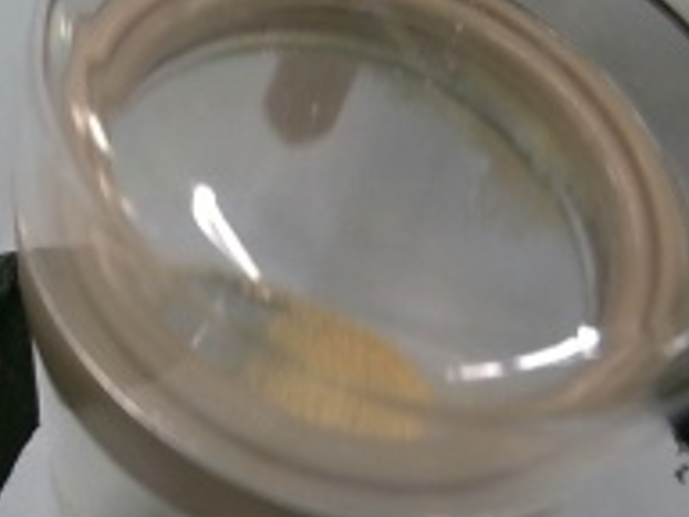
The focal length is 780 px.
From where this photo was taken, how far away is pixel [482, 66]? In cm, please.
Approximately 9.7 centimeters.
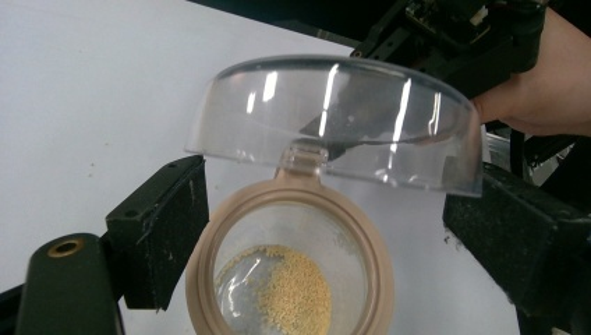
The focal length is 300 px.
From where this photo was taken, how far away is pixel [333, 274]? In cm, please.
Approximately 20.9 centimeters.
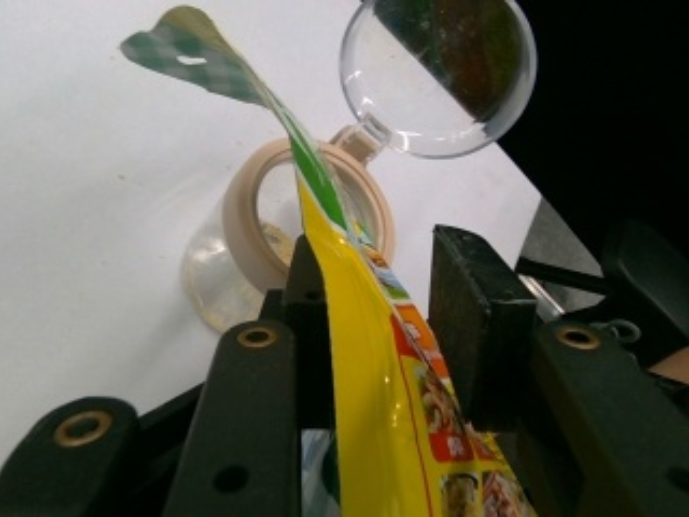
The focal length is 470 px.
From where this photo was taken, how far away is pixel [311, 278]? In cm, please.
Approximately 9.1 centimeters.
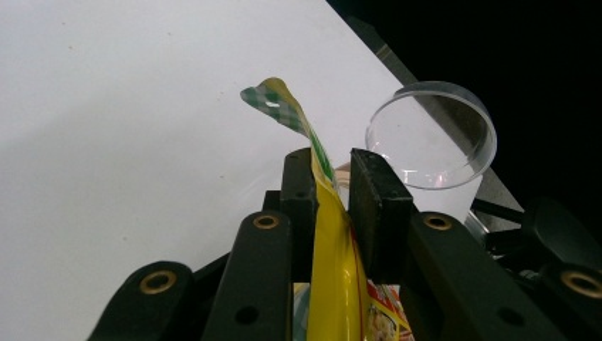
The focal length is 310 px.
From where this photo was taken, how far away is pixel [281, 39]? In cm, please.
Approximately 36.7 centimeters.
